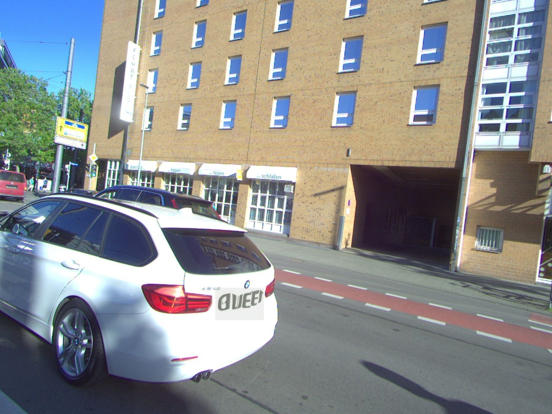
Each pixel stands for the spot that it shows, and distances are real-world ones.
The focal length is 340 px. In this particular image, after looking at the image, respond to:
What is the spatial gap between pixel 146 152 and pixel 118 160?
152 inches

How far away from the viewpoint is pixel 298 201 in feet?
61.9

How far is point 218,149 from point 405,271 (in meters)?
13.7

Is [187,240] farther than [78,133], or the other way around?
[78,133]

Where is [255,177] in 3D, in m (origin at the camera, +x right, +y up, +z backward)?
(-1.22, 1.65, -19.95)

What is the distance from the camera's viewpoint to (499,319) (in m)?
7.55

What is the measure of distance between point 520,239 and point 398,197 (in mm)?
12533

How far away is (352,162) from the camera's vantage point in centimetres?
1746

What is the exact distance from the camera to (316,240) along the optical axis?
59.5 feet

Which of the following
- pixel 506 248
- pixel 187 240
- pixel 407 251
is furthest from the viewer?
pixel 407 251

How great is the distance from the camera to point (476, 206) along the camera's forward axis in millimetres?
15182

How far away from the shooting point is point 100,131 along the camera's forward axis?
1137 inches

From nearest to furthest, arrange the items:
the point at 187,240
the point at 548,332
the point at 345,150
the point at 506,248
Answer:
the point at 187,240, the point at 548,332, the point at 506,248, the point at 345,150

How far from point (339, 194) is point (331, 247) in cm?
269

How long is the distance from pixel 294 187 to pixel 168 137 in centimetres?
1080

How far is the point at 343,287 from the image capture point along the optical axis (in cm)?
866

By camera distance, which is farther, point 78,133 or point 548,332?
point 78,133

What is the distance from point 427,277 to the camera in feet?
41.1

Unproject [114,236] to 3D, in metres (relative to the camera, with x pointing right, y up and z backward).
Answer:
(-1.32, -0.23, -2.75)

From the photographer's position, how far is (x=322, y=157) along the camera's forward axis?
18.3 m

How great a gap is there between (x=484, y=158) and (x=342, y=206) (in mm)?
6534

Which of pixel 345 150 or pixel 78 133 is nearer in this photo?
pixel 345 150

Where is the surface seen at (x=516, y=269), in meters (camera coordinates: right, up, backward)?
(10.03, -2.49, -14.28)
